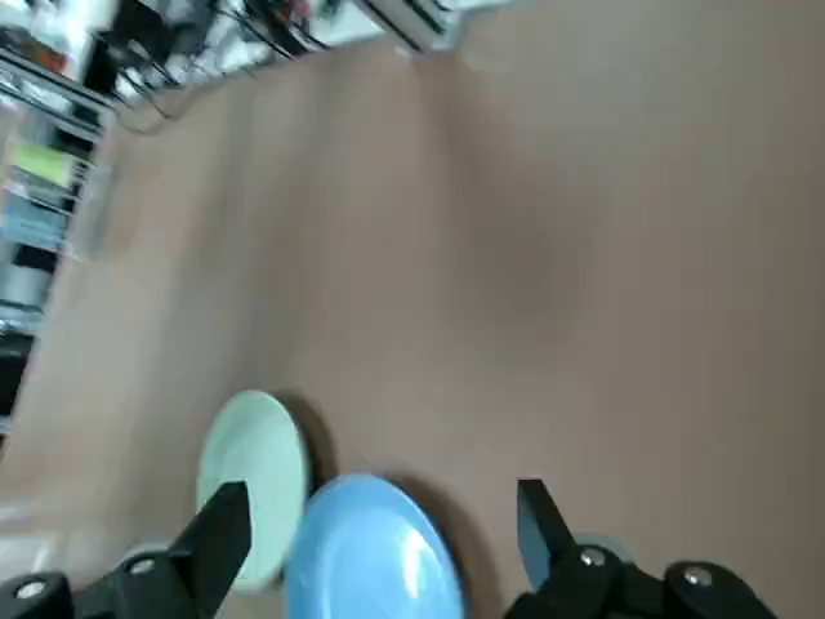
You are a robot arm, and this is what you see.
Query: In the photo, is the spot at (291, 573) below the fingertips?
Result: Yes.
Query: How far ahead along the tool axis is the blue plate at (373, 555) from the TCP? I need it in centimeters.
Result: Roughly 25 cm.
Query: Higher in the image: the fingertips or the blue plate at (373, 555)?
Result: The fingertips.
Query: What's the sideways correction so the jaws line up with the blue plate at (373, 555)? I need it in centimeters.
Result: Left 3 cm.
